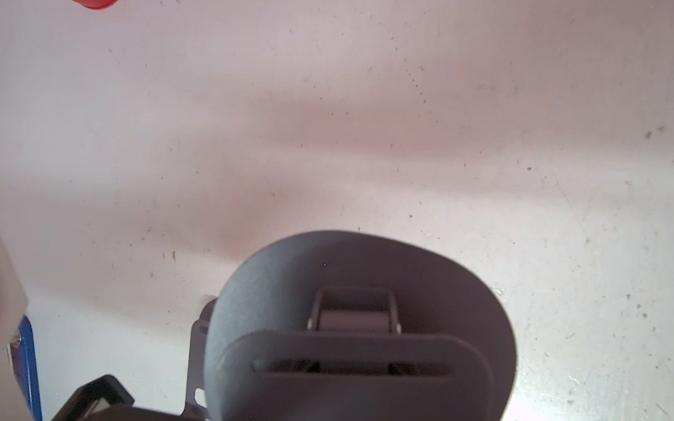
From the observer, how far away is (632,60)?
171 millimetres

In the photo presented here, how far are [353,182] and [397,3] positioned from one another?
0.106 meters

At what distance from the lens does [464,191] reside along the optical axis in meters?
0.207

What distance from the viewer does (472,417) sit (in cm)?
7.6

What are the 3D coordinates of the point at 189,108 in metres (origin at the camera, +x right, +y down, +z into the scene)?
(-0.120, -0.077, 0.297)

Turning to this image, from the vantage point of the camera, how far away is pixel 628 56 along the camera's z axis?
0.171 meters

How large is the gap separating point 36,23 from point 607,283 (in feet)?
1.748

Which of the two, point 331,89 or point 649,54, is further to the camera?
point 331,89

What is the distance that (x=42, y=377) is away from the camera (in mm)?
422

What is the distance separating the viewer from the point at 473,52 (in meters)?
0.203

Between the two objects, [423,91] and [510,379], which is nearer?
[510,379]

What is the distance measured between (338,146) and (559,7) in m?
0.143

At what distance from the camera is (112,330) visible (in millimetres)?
359

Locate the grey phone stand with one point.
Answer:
(360, 397)

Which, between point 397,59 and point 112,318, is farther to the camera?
point 112,318

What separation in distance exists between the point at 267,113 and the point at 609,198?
0.730ft

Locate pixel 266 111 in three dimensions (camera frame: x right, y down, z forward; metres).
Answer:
(-0.052, -0.068, 0.266)

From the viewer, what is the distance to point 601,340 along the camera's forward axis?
17.9 centimetres
